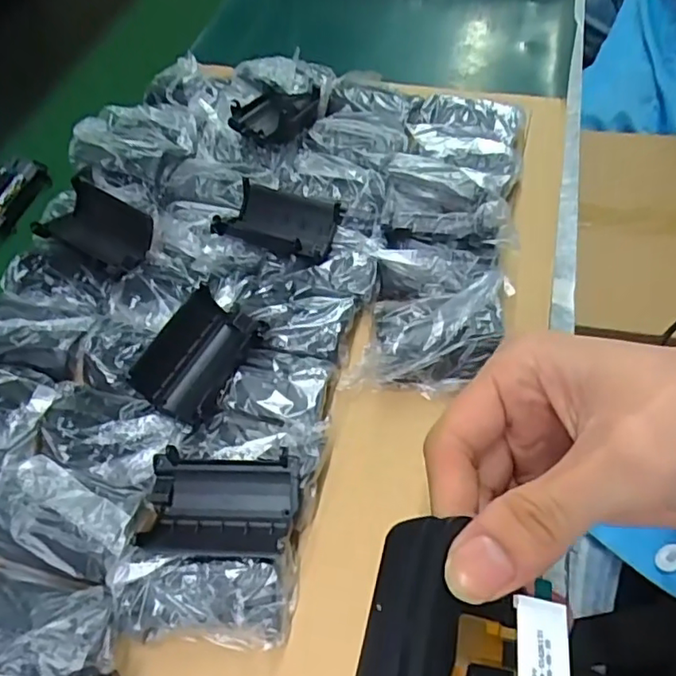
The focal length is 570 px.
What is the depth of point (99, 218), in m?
0.36
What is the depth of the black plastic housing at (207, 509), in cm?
27.1
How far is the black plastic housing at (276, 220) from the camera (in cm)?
36.7
